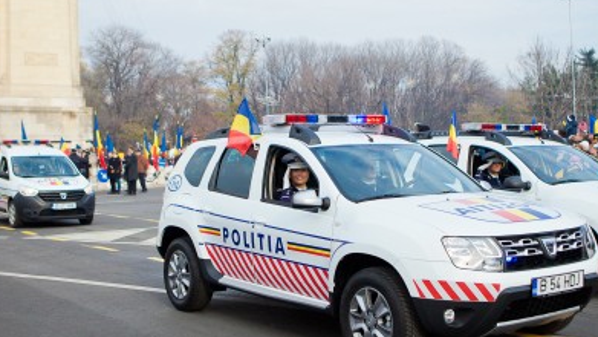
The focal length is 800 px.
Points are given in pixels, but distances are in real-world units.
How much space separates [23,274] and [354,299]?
21.4 ft

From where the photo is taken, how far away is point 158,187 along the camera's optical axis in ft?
128

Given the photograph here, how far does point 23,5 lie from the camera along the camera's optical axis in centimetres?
4052

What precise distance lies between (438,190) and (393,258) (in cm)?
124

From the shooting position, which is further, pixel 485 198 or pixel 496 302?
pixel 485 198

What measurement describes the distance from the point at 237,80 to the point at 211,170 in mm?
71527

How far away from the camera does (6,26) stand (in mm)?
40461

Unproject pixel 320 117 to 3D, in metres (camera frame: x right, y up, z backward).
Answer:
(0.20, 0.48, -7.51)

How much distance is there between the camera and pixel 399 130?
7.79 meters

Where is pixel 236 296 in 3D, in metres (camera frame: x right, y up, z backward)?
(-0.72, -1.48, -9.25)

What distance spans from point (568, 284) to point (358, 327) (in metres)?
1.59

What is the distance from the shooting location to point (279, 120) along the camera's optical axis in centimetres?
769

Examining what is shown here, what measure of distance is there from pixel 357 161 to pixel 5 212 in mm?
14150

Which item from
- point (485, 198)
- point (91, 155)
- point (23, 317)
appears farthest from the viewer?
point (91, 155)

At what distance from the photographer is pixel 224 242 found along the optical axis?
768 centimetres

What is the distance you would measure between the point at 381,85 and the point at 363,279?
66398 millimetres

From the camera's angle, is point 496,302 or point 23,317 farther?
point 23,317

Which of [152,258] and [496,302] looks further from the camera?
[152,258]

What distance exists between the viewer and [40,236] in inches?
638

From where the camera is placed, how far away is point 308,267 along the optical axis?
21.5ft

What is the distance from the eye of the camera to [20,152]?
64.5 feet

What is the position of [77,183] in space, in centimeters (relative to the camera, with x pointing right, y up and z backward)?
(-517, -34, -1874)

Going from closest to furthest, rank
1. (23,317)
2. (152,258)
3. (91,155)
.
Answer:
(23,317)
(152,258)
(91,155)
